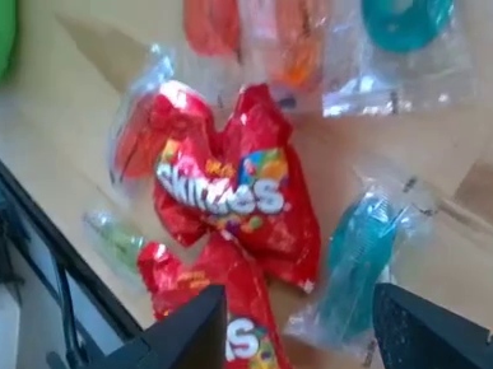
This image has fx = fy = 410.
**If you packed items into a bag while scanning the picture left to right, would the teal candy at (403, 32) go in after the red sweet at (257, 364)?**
yes

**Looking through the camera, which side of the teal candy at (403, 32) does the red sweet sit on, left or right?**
left

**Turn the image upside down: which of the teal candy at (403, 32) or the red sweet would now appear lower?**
the teal candy

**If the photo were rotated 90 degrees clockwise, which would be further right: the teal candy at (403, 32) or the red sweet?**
the teal candy

